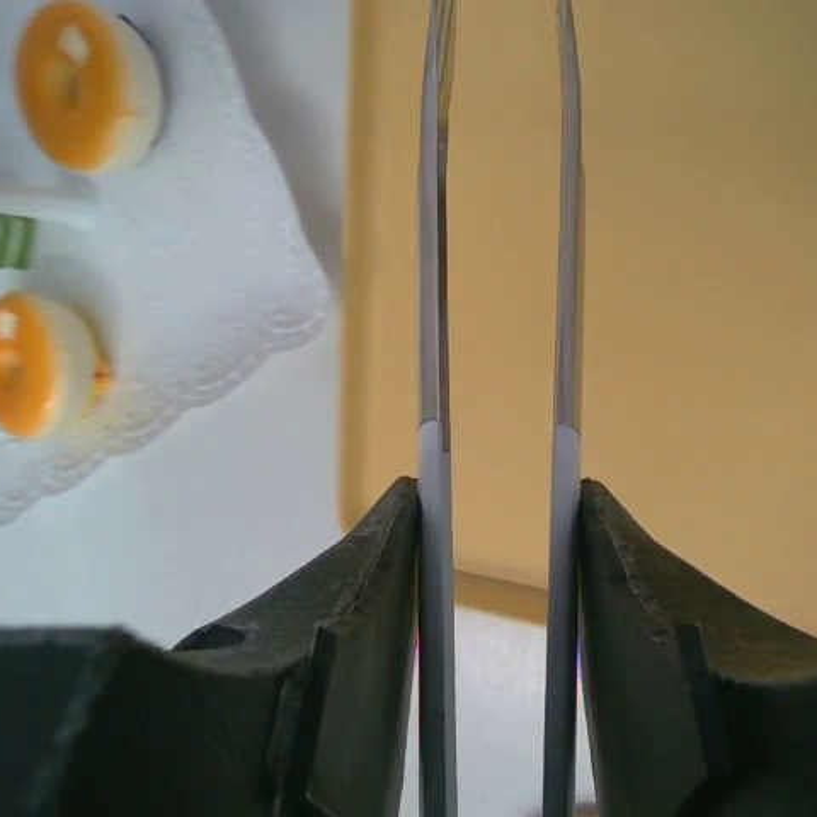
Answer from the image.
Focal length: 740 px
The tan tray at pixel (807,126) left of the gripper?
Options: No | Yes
No
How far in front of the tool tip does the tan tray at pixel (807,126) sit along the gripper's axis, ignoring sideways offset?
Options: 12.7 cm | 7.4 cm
12.7 cm
